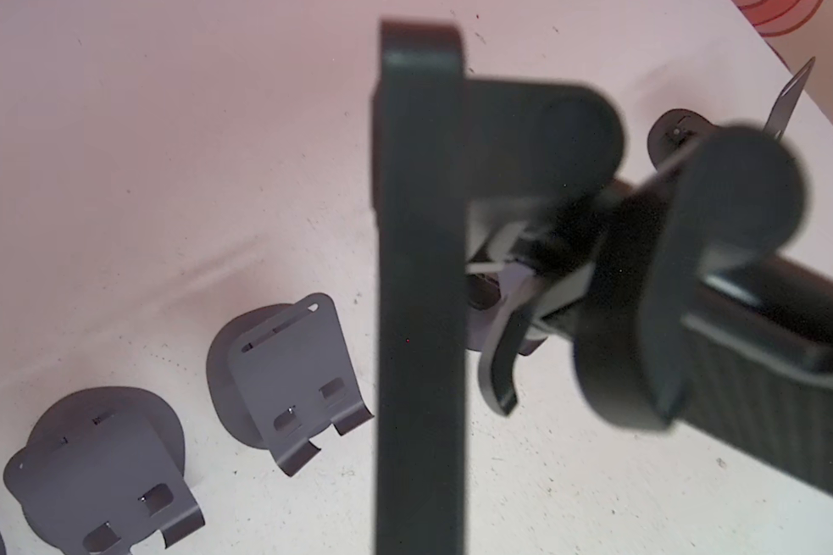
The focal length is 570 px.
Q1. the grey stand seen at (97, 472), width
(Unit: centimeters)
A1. Side to side, the width of the grey stand seen at (97, 472) is about 9.0 centimetres.

